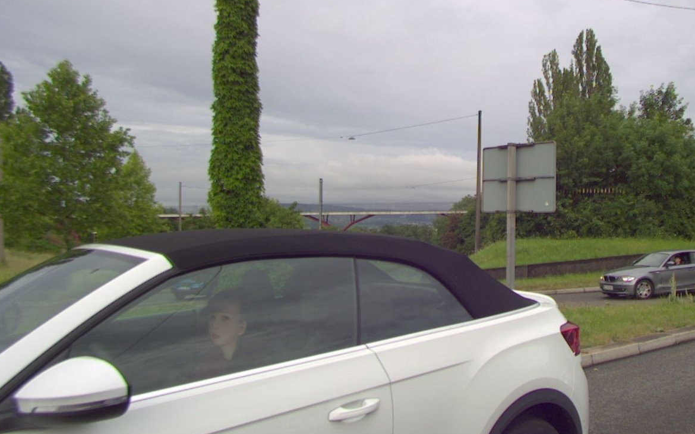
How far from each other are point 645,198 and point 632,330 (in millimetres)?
24523

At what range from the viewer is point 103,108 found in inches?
1320

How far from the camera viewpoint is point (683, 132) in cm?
3061

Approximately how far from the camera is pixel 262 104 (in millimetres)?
14605

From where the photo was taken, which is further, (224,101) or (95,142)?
(95,142)

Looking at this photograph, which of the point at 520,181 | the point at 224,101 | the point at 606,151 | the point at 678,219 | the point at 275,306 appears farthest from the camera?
the point at 606,151

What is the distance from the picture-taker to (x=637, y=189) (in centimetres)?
3048

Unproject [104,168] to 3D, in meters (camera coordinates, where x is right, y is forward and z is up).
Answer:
(-11.89, 31.27, 2.28)

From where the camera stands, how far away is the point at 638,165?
29690 millimetres

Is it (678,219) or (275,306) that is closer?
(275,306)

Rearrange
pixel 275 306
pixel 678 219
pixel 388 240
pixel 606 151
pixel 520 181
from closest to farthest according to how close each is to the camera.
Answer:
pixel 388 240 → pixel 275 306 → pixel 520 181 → pixel 678 219 → pixel 606 151

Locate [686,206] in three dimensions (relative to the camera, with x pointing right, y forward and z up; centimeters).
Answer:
(1890, 3073, 59)

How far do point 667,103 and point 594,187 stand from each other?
804 cm

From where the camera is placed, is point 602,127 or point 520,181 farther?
point 602,127

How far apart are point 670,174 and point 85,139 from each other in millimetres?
29964

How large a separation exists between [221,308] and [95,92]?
31.4 meters

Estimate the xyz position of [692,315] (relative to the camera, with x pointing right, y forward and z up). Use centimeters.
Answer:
(599, 953, -165)

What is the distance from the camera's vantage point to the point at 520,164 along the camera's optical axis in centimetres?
1307

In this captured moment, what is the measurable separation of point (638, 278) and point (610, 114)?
701 inches

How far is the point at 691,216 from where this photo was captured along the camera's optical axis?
30493 mm

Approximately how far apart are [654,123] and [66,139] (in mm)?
30337

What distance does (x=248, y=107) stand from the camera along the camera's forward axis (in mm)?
14192

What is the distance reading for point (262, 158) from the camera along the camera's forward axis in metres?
14.6
